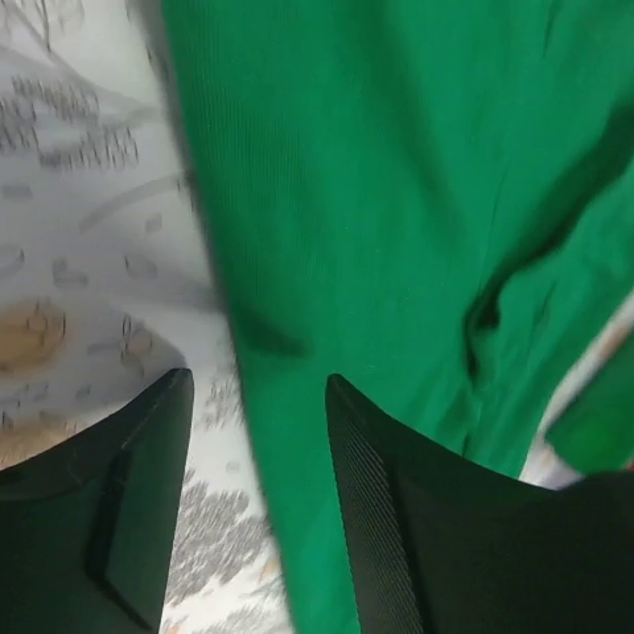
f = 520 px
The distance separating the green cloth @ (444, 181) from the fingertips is 3.4in.
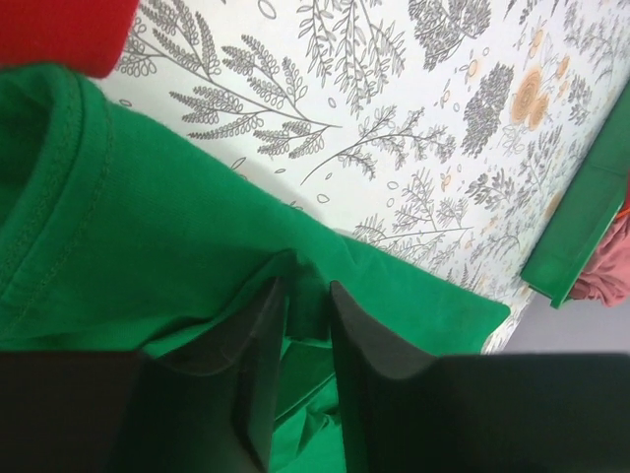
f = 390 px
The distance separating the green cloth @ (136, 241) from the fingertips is 2.7in.
